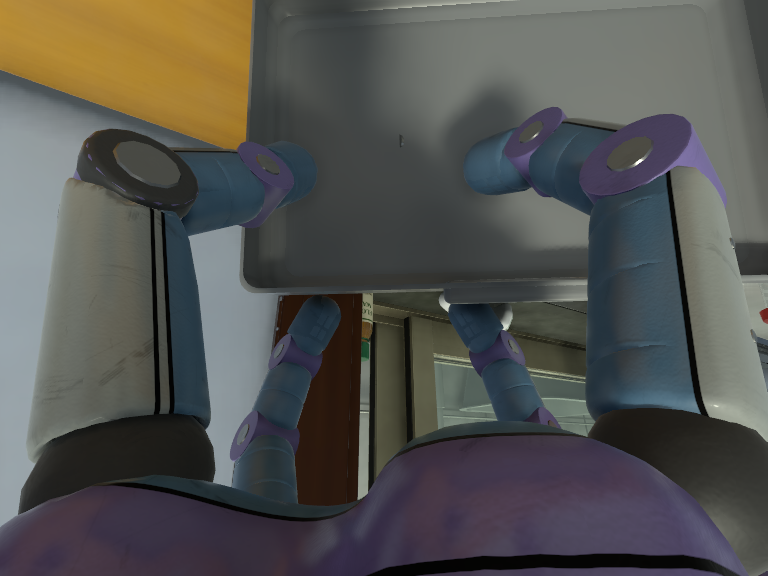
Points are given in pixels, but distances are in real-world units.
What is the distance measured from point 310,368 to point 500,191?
0.391ft

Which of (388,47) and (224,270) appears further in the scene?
(224,270)

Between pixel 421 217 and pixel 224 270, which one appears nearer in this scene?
pixel 421 217

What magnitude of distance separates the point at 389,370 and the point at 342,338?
0.238 m

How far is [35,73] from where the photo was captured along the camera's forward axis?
0.298 metres

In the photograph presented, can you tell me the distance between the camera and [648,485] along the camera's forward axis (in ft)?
0.094

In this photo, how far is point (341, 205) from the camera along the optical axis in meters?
0.191

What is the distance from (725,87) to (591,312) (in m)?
0.212

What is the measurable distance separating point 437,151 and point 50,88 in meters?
0.369

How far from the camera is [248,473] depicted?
0.134 metres

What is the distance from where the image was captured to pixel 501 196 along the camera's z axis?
186 mm

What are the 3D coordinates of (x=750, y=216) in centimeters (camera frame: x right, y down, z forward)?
(17.7, -3.5, 17.6)

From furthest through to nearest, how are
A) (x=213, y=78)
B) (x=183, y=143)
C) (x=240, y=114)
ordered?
(x=183, y=143) → (x=240, y=114) → (x=213, y=78)

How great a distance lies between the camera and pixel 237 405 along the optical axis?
0.310 m

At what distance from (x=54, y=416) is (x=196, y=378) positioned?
18 mm

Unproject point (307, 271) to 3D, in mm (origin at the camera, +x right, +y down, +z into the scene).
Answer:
(-39, -8, 186)

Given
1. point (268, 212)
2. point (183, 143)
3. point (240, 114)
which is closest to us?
point (268, 212)

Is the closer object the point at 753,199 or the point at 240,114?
the point at 753,199

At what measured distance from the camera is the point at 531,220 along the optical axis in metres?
0.183

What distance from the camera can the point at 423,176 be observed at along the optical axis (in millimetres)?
191

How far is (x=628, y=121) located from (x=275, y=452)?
0.231 meters

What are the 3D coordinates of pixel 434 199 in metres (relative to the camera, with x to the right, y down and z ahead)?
(0.026, -0.046, 0.188)

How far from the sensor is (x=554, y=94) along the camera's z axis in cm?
19.4
